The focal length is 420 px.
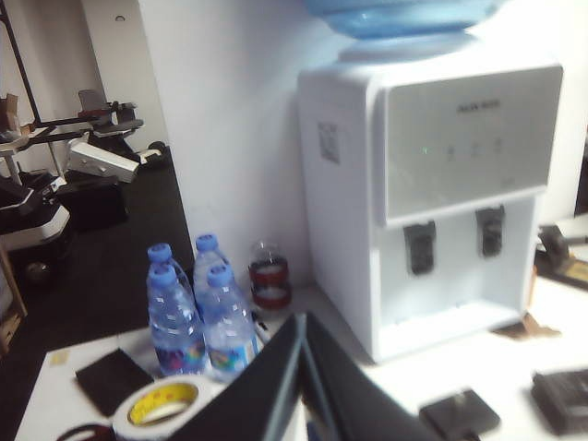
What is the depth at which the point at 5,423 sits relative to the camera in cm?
167.5

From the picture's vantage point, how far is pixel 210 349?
572 millimetres

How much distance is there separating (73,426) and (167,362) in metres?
0.135

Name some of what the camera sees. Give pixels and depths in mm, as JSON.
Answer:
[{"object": "adaptor box", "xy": [461, 413], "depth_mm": 464}]

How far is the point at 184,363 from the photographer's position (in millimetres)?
587

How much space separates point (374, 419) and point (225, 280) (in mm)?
496

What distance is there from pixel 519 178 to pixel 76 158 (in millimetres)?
5076

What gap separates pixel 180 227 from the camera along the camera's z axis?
3.343 m

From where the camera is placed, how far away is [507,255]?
59.5 centimetres

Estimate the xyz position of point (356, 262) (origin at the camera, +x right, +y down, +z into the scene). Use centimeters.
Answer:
(8.4, 5.6, 55.9)

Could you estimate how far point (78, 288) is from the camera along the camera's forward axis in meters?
2.635

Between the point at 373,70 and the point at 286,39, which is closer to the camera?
the point at 373,70

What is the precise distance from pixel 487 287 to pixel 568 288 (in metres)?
0.172

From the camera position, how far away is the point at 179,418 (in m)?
0.485

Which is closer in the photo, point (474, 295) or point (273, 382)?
point (273, 382)

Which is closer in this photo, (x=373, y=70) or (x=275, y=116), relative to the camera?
(x=373, y=70)

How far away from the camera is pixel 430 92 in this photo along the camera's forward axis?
0.430 metres

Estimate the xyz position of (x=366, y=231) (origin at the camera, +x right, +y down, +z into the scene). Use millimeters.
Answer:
(88, 13, 509)
